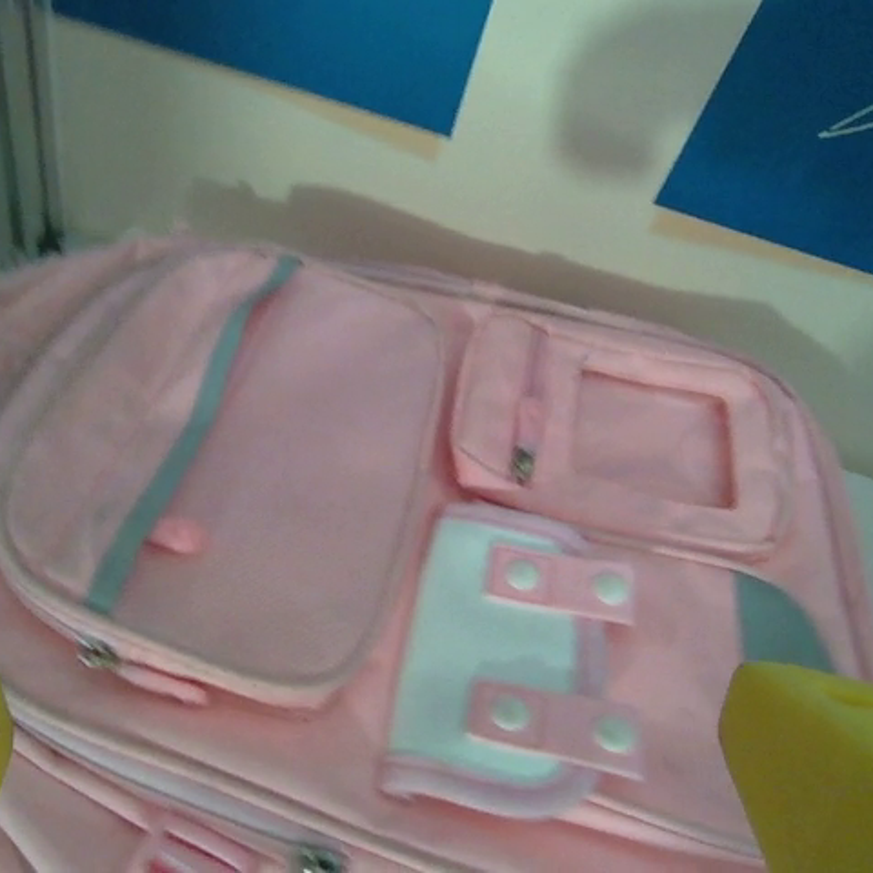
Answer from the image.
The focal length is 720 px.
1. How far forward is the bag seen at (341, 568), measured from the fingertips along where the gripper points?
14.8 centimeters
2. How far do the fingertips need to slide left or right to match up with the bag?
0.7 centimeters left
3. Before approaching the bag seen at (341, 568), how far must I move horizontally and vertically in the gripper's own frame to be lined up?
0.7 centimeters left, then 8.7 centimeters down
